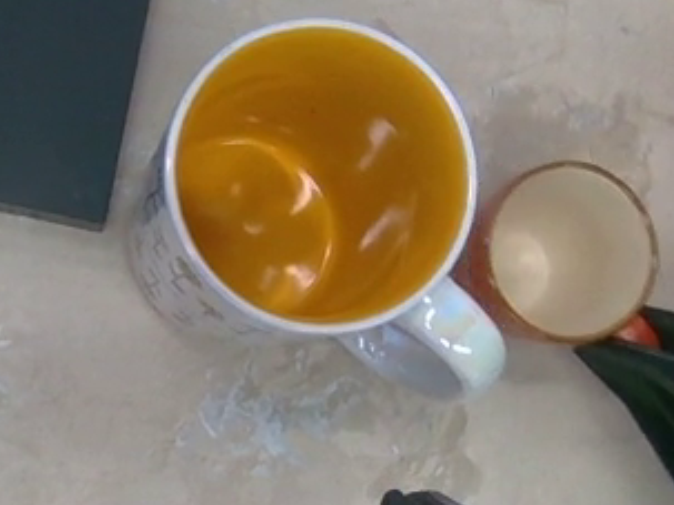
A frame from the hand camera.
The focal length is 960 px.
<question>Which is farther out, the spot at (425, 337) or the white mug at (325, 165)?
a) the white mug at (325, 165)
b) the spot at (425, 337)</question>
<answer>a</answer>
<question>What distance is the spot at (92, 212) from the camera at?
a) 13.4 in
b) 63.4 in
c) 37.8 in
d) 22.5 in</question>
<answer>a</answer>
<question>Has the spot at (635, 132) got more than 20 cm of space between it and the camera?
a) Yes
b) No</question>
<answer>a</answer>
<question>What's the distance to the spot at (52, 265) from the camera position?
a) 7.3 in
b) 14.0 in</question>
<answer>b</answer>
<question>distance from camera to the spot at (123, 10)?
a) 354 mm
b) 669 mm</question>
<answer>a</answer>
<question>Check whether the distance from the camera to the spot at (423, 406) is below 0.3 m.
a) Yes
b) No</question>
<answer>b</answer>
